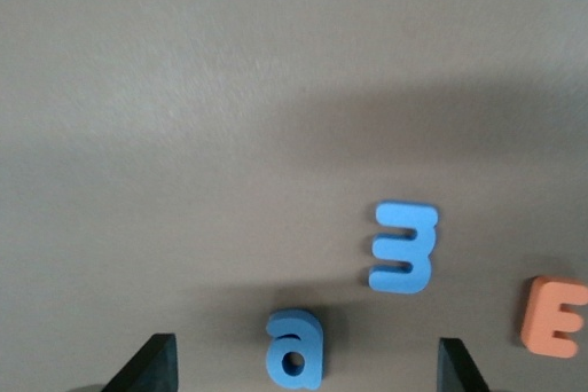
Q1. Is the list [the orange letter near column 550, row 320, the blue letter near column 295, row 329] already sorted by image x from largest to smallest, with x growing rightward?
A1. yes

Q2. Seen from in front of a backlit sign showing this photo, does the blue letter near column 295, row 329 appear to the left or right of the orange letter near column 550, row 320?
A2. left

